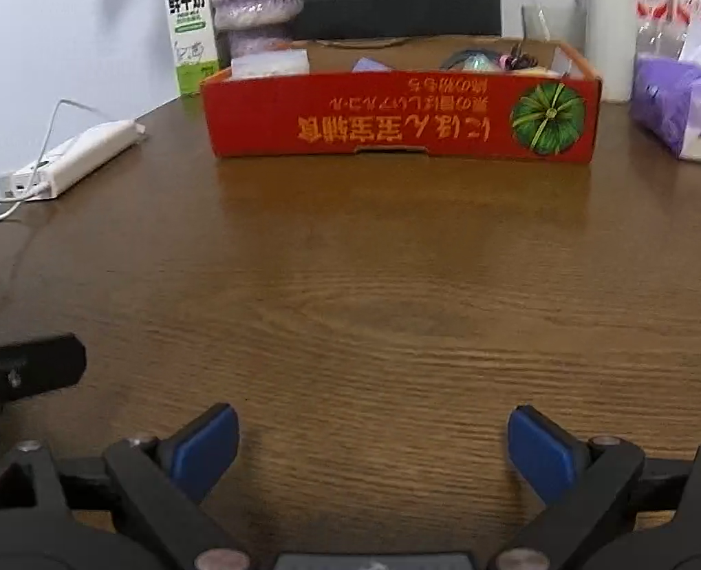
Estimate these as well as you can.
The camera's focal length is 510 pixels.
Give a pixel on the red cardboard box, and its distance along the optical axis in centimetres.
x=402, y=119, 37.6 cm
